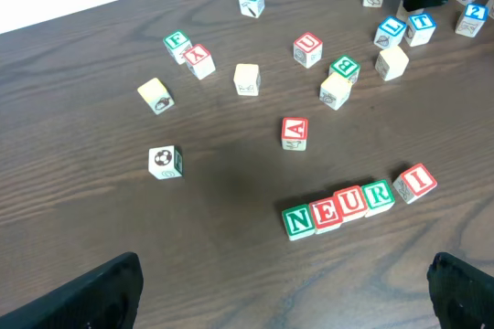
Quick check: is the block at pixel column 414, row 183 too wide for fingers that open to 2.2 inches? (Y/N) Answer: N
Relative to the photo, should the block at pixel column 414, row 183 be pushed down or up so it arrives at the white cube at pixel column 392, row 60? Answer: up
